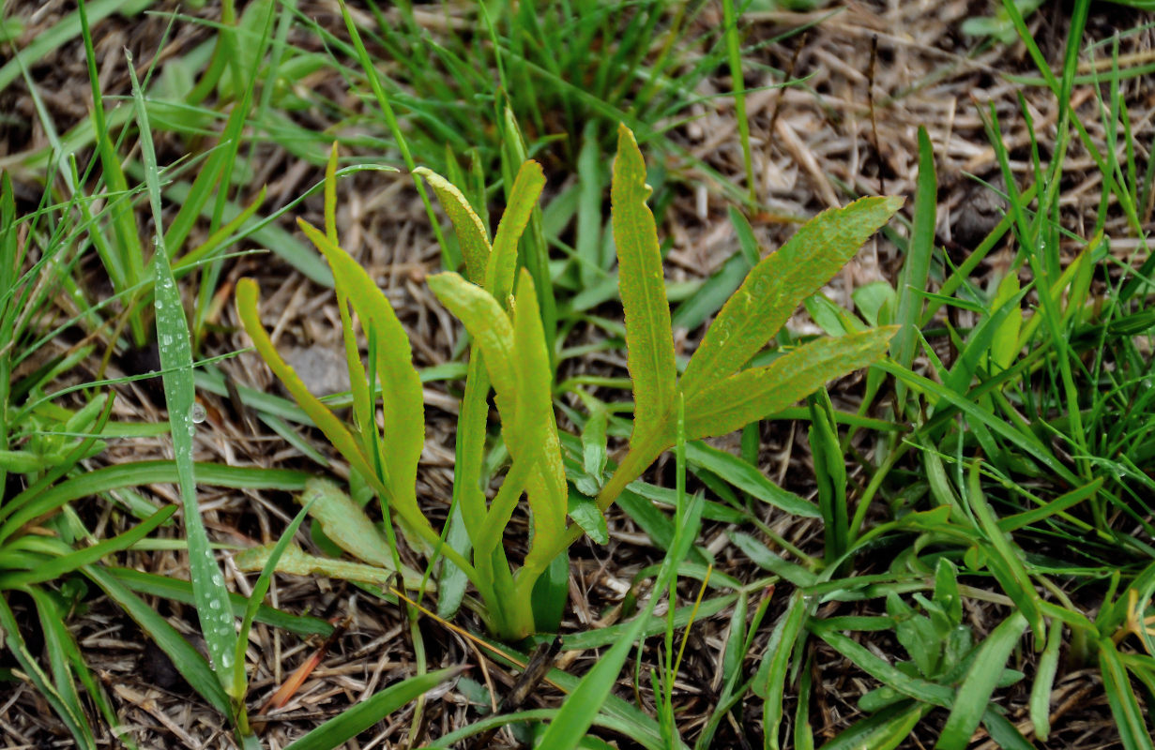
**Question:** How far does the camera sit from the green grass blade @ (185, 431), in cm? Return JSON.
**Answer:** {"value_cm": 20.9}

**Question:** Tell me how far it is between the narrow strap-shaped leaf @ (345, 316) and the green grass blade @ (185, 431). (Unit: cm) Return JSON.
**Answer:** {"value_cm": 3.3}

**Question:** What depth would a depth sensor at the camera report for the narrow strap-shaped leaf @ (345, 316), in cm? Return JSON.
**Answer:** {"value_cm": 20.4}

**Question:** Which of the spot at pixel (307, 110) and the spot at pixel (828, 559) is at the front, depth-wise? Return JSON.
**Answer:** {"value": "spot at pixel (828, 559)"}

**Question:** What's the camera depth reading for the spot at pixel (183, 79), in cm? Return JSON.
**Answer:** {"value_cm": 30.8}

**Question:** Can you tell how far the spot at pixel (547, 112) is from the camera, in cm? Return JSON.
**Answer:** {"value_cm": 30.3}

